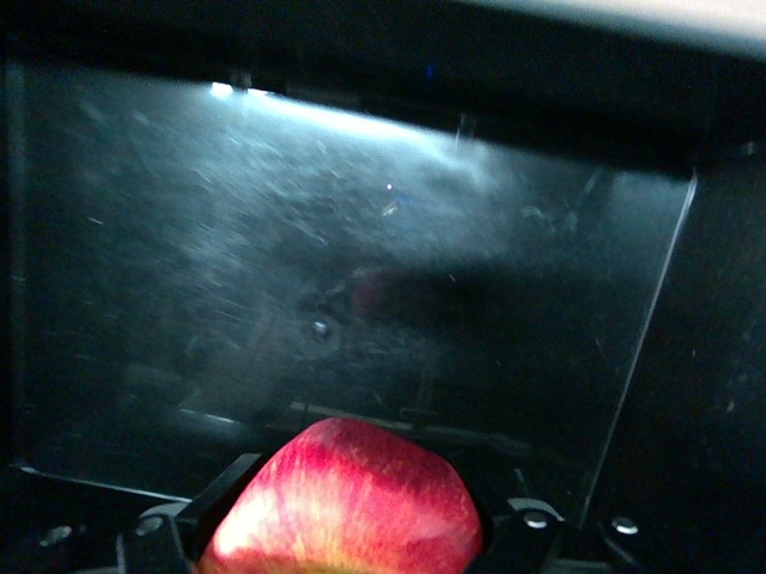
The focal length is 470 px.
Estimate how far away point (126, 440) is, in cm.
24.2
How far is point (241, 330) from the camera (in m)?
0.223
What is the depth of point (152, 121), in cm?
20.1
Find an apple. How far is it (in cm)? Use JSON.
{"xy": [352, 499], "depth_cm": 10.1}
